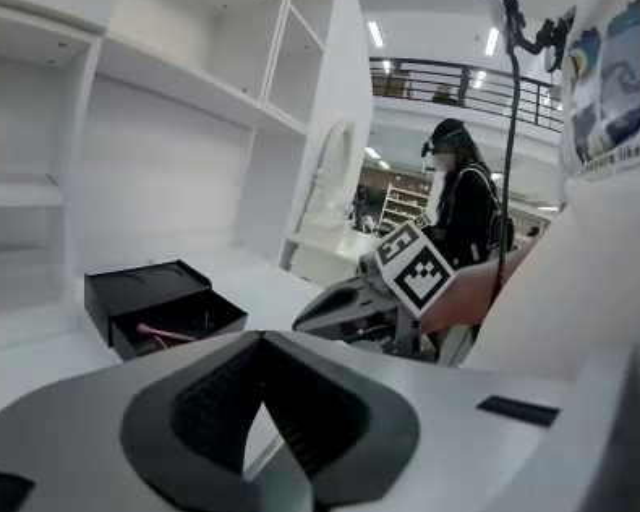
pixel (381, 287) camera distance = 11.4in.
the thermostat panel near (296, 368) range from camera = Not found.
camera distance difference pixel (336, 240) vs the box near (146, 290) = 49.3in.
